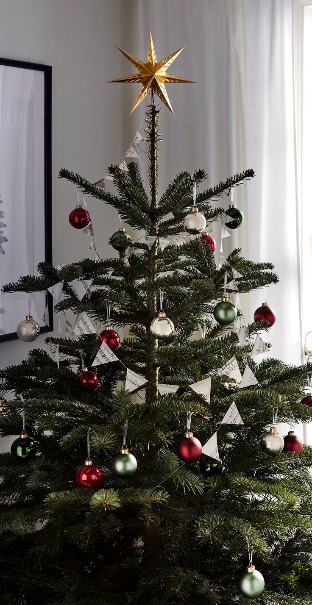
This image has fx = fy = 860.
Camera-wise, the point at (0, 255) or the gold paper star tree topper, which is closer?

The gold paper star tree topper is nearer the lens.

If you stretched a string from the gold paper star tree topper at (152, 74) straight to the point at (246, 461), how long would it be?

Best guess: 1.02 metres.

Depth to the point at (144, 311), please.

2.25 metres from the camera.

